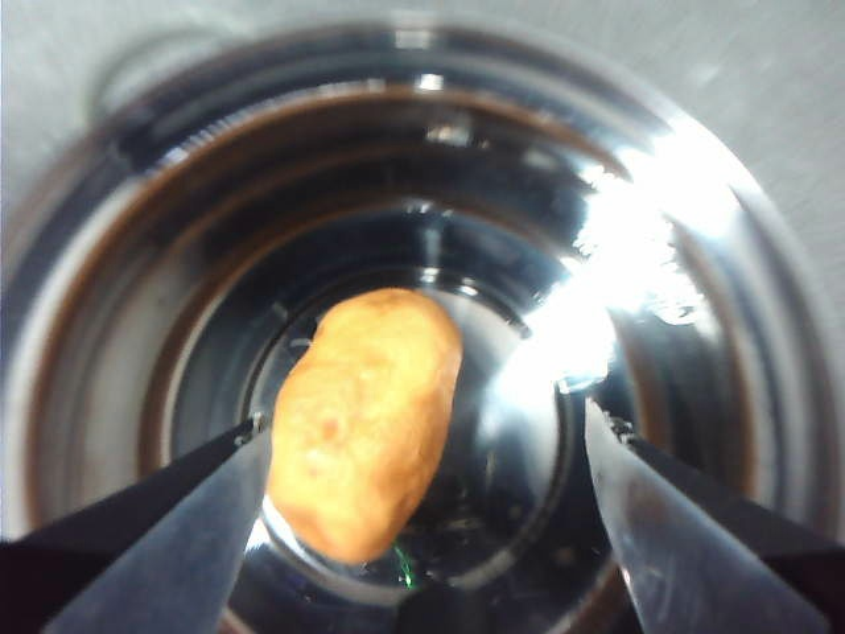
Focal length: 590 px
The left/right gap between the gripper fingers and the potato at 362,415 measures 0.021 m to the left.
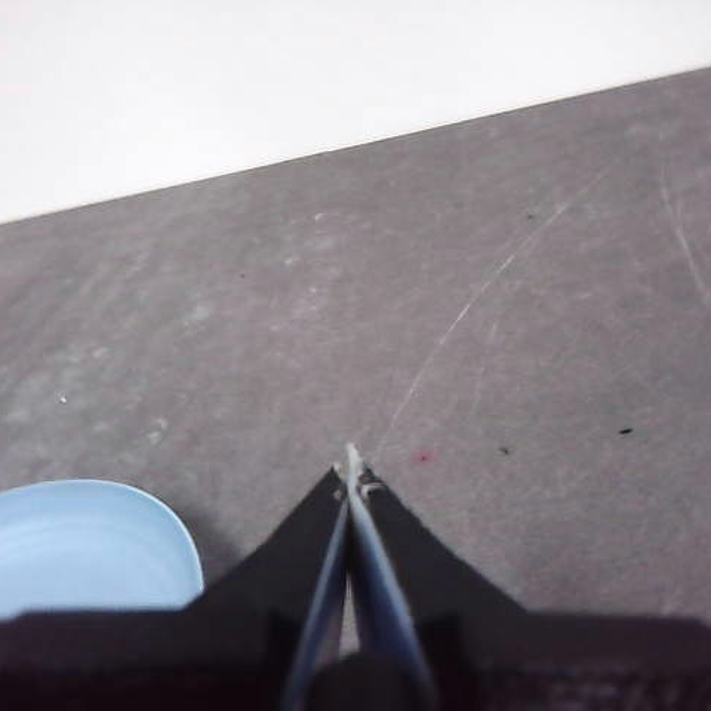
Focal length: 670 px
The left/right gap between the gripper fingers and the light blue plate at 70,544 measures 0.128 m to the left.
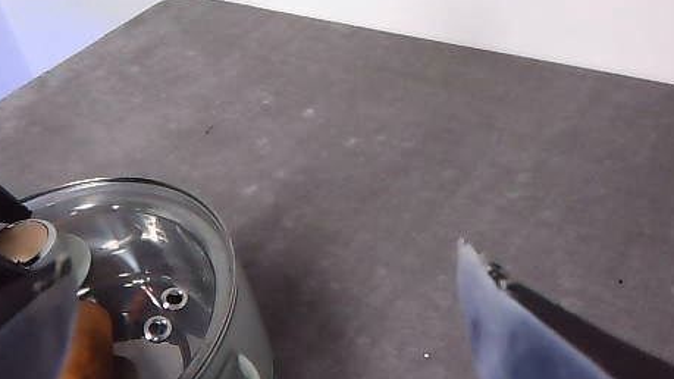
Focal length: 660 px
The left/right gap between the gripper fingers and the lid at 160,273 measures 0.085 m to the left.
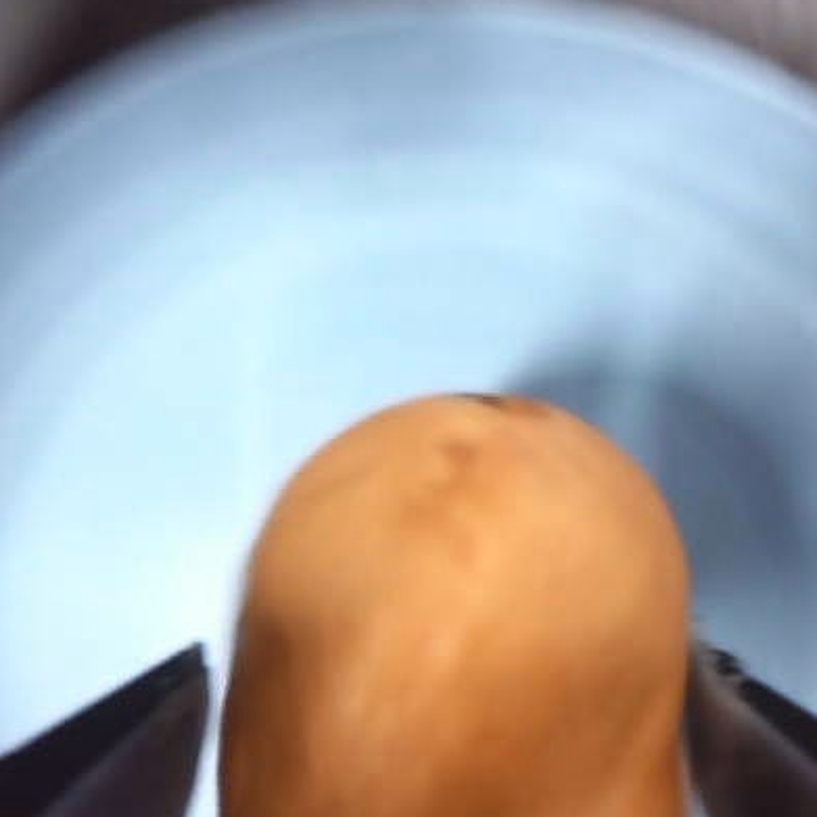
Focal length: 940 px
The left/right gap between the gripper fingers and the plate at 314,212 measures 0.021 m to the left.
